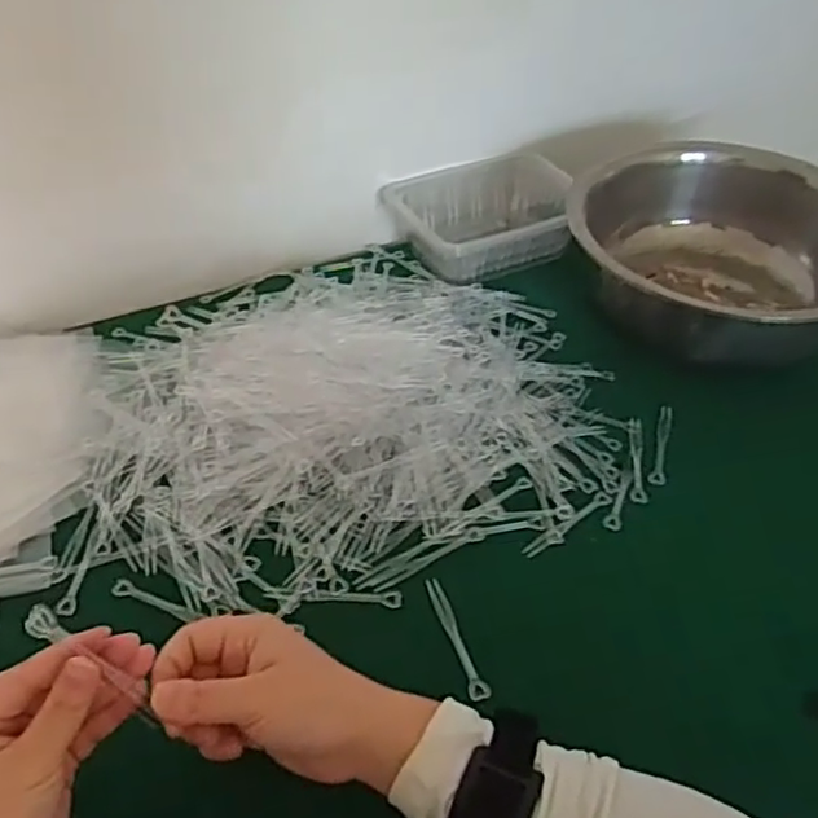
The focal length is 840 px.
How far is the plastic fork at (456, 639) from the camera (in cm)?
51.3
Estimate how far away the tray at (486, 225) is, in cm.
81.4
